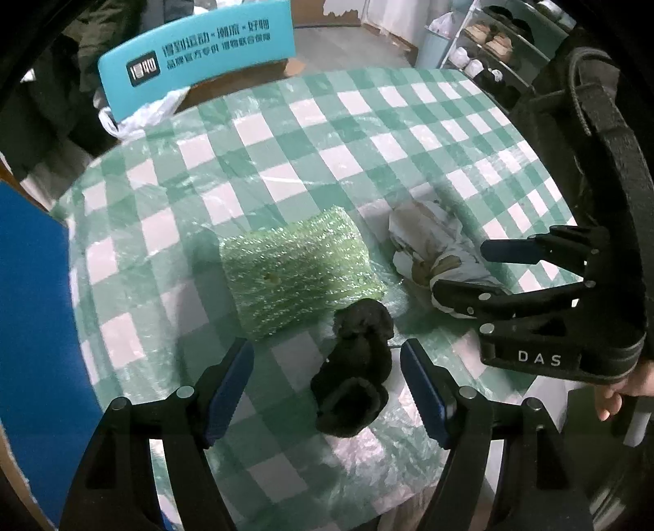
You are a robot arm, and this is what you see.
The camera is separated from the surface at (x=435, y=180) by 23.1 centimeters.
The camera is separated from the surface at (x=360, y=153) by 22.3 centimeters.
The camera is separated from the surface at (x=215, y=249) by 17.5 centimeters.
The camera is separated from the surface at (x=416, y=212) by 19.3 centimeters.
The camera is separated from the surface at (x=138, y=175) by 17.0 centimeters.
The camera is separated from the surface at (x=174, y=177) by 18.0 centimeters.
